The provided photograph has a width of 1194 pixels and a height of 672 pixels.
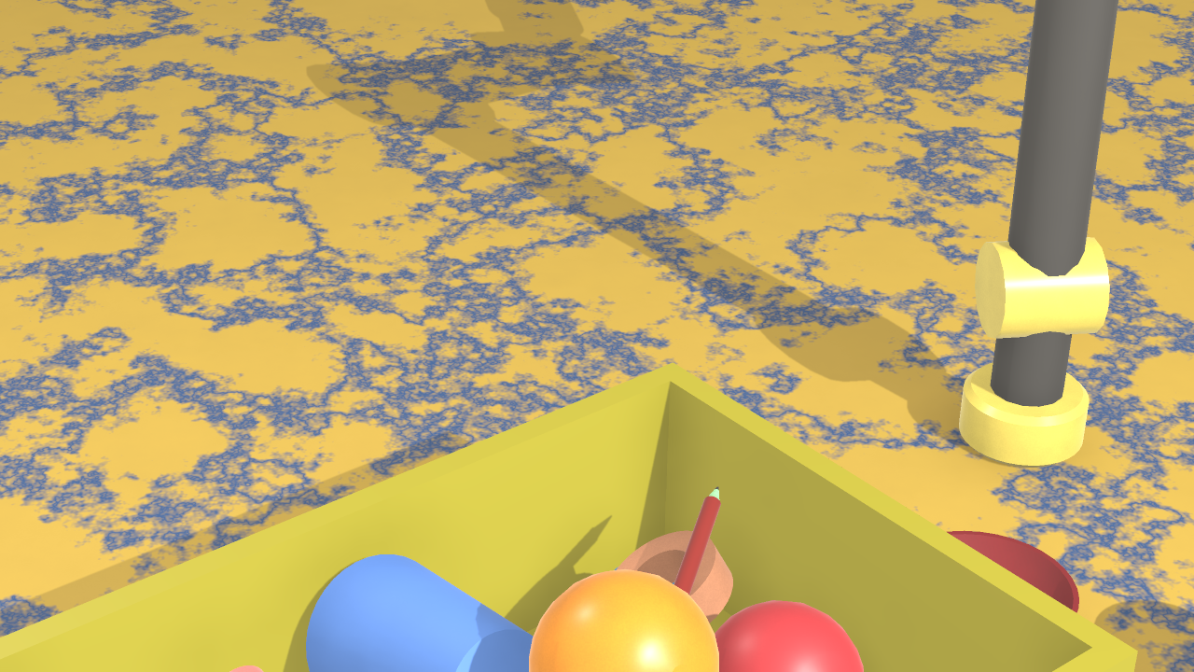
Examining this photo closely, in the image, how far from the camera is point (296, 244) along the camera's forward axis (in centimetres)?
142.3

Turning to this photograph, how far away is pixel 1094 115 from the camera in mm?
1099

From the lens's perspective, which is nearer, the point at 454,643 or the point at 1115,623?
the point at 454,643

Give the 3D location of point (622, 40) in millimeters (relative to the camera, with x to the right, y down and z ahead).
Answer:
(22, -257, 1765)

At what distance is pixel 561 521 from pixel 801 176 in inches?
22.59

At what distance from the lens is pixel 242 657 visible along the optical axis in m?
0.92

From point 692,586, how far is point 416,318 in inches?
17.56

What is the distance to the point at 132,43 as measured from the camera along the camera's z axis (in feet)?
5.72

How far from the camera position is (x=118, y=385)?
1256mm

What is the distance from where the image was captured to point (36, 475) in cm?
116.8

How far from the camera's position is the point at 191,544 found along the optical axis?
3.647ft

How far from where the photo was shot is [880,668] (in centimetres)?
97.3

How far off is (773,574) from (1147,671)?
0.649 feet

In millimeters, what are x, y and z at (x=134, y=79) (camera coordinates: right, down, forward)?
(-382, -212, 1675)

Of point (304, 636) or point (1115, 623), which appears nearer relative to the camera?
point (304, 636)

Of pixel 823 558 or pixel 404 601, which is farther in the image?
pixel 823 558

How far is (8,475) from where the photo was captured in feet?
3.83

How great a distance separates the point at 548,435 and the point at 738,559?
0.12 m

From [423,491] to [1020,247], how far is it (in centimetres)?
39.0

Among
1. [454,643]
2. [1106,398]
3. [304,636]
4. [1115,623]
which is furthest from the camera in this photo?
[1106,398]

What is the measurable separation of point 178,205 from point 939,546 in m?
0.75

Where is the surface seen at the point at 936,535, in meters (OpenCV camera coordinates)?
(0.154, 0.091, 0.922)

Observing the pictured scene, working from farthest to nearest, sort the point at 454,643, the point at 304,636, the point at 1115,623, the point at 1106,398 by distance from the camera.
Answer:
the point at 1106,398, the point at 1115,623, the point at 304,636, the point at 454,643
